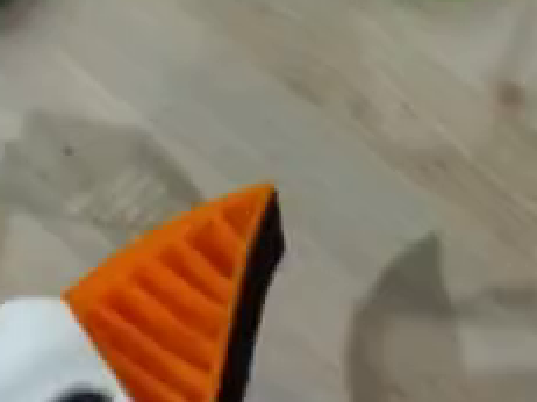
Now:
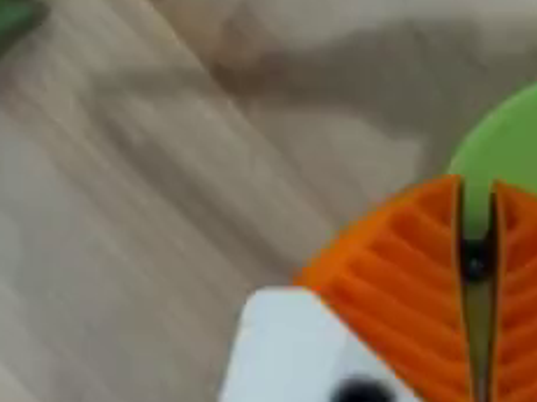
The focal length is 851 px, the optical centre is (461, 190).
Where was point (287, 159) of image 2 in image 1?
out of view
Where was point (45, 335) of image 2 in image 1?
[123, 62]
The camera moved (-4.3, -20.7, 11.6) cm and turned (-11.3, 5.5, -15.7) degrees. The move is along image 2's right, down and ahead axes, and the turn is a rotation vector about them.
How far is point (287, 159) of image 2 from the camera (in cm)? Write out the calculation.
Match in image 1: out of view, so can't triangulate
Estimated depth ≈ 21.8 cm
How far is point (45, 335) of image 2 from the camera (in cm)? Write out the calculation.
Match in image 1: (123, 62)
Lens distortion: small
Without the rotation = (123, 62) rotated by (11.3, -5.5, 15.7) degrees = (77, -236)
Shift in y = -236 − 335 = -571 px
Pixels from centre = -236 − 190 = -426 px
Depth = (focal length × move down − pixels from centre × move ahead) / shift = (851 × (-20.7) − (-426) × 11.6) / (-571) = (-17615.7 − (-4941.6)) / (-571) = -12674.1 / (-571) = 22.2 cm
